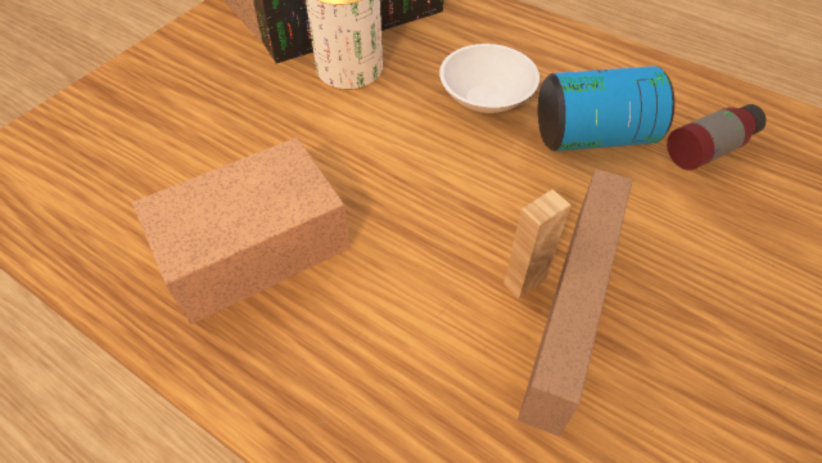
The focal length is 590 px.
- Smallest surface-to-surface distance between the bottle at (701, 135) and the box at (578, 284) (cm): 10.6
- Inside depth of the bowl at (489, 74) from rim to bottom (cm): 3.1
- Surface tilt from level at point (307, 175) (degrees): 0
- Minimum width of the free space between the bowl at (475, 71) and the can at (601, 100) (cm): 0.5
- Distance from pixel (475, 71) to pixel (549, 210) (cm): 28.4
